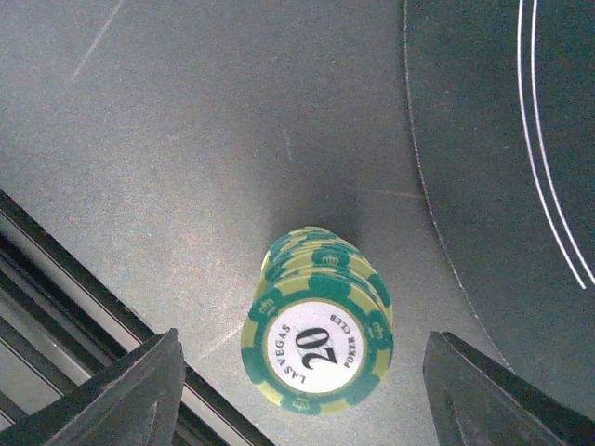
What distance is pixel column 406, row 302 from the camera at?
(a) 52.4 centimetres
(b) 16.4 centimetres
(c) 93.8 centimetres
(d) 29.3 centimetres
b
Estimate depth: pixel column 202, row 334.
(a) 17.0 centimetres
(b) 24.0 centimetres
a
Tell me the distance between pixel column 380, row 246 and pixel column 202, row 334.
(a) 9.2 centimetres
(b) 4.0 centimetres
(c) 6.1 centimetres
a
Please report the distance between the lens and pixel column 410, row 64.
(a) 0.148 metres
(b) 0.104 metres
a
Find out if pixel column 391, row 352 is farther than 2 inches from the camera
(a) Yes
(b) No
a
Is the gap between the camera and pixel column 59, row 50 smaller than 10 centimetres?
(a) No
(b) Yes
a
